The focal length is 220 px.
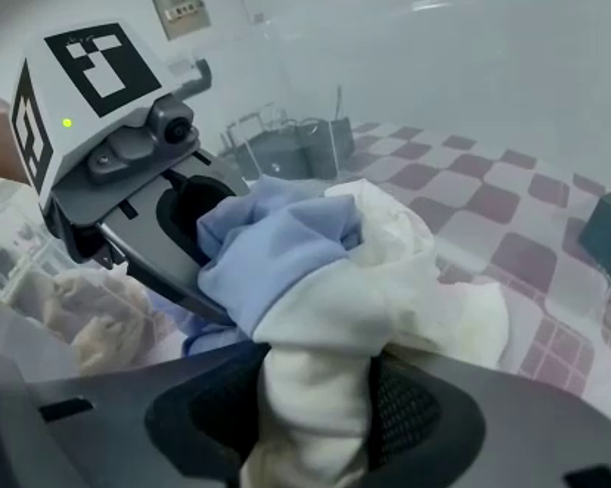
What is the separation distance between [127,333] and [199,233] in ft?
0.731

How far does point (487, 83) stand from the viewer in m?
0.303

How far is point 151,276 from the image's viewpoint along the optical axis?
9.9 centimetres

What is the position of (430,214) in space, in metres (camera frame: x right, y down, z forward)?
(0.167, -0.038, 0.271)

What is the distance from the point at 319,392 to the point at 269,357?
2.3 centimetres

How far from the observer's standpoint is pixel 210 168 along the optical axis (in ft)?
0.474

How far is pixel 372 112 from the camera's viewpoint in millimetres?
586

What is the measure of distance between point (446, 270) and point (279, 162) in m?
0.357

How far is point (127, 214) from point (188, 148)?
0.061 m

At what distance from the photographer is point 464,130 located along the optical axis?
1.313 ft

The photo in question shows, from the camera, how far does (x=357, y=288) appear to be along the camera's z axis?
0.081 metres

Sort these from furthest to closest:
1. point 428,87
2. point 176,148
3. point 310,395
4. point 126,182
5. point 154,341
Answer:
1. point 428,87
2. point 154,341
3. point 176,148
4. point 126,182
5. point 310,395

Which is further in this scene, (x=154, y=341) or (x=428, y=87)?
(x=428, y=87)

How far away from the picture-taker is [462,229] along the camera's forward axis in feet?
0.776

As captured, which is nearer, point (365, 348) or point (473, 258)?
point (365, 348)

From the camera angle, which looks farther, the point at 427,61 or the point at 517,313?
the point at 427,61

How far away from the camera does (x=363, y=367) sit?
0.267 ft

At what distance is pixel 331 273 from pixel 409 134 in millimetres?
531

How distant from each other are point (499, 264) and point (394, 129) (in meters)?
0.464

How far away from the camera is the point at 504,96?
0.966ft

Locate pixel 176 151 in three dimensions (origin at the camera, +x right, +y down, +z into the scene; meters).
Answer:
(-0.080, -0.056, 0.120)

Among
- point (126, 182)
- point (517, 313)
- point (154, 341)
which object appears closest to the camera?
point (126, 182)

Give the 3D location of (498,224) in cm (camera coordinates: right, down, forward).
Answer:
(24.0, -2.1, 22.2)
